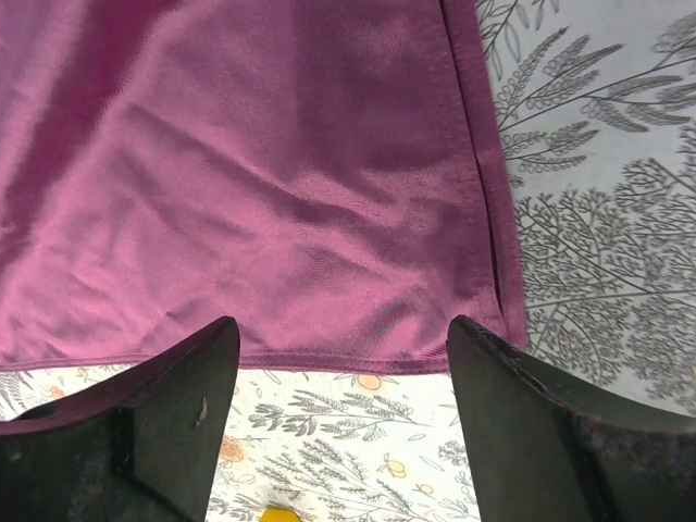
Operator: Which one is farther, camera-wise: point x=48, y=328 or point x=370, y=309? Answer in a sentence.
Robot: I'd go with point x=48, y=328.
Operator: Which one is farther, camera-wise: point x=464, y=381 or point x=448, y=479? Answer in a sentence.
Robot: I'd go with point x=448, y=479.
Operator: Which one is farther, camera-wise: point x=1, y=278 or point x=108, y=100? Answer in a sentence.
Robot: I'd go with point x=1, y=278.
